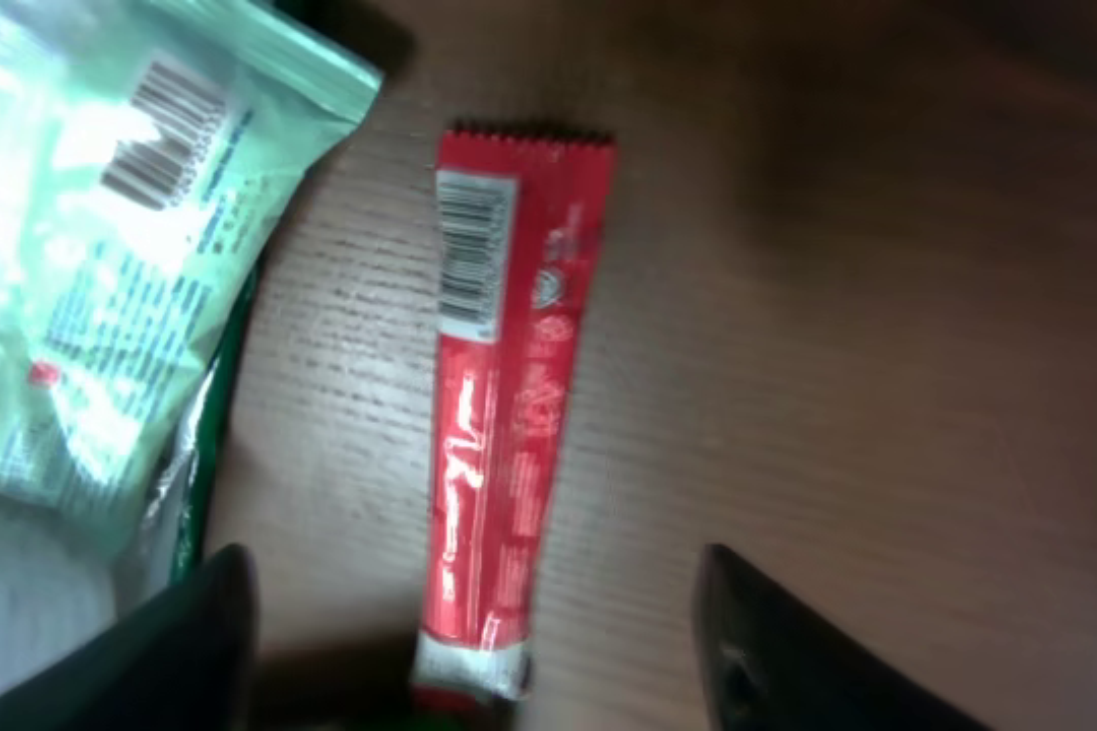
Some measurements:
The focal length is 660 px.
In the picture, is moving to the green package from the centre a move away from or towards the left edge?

Towards.

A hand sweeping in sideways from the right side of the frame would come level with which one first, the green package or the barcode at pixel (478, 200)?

The barcode.

